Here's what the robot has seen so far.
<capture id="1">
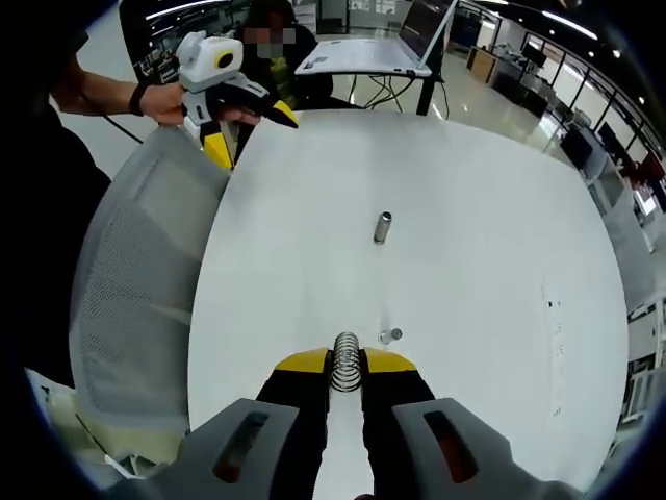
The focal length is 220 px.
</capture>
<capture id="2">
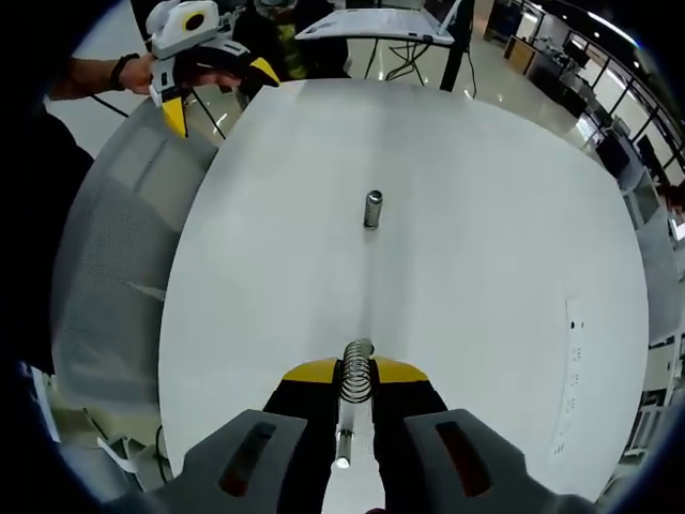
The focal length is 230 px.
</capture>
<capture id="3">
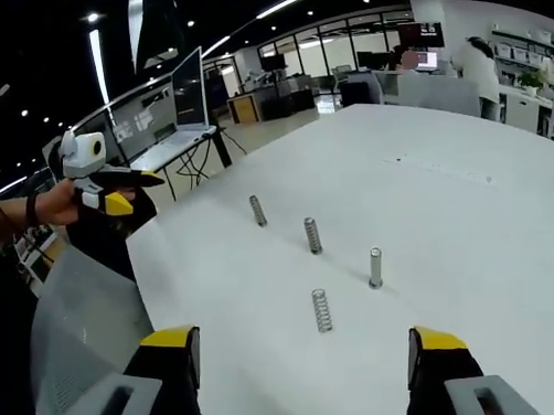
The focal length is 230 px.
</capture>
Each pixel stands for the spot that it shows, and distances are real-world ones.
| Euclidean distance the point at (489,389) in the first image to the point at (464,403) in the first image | 4 centimetres |
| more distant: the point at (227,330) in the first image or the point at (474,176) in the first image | the point at (474,176) in the first image |
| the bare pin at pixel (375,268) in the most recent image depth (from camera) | 23 centimetres |
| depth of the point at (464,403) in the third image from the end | 20 centimetres |
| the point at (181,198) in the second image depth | 28 centimetres |
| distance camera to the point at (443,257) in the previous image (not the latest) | 24 centimetres |
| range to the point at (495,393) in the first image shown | 20 centimetres |
